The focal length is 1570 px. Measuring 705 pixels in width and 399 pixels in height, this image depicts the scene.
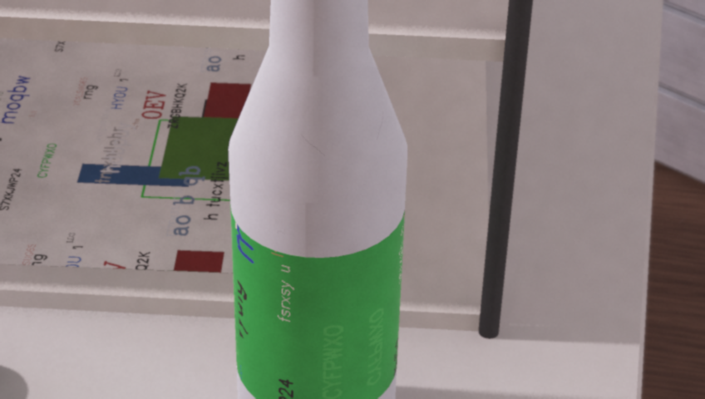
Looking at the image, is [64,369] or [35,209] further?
[35,209]

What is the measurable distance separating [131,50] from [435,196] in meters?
0.19

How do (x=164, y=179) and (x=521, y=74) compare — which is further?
(x=164, y=179)

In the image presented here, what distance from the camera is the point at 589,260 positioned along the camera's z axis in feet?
2.29

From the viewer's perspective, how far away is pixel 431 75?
79.7 cm

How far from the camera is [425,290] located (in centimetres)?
66.6

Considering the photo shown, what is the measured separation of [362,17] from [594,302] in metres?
0.24

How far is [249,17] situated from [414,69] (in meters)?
0.23

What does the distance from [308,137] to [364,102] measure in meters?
0.02

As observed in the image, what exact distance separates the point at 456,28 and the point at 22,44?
0.32 metres

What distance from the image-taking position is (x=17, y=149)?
0.74m

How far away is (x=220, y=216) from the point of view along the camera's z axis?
0.70 metres

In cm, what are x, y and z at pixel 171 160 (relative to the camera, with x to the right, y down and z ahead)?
(-8.5, -1.9, 73.5)

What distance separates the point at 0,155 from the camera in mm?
735

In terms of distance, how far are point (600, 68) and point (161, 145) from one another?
0.780 ft

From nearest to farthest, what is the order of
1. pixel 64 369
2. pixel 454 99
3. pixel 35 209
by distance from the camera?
pixel 64 369
pixel 35 209
pixel 454 99

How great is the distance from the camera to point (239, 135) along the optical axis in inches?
20.29

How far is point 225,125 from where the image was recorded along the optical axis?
758 millimetres

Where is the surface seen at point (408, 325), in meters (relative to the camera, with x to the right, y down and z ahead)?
(0.024, 0.053, 0.660)

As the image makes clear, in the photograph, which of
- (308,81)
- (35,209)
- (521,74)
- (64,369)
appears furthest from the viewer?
(35,209)

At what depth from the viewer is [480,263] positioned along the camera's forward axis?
680 millimetres

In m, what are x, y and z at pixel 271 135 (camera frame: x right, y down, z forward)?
(-0.026, -0.020, 0.501)
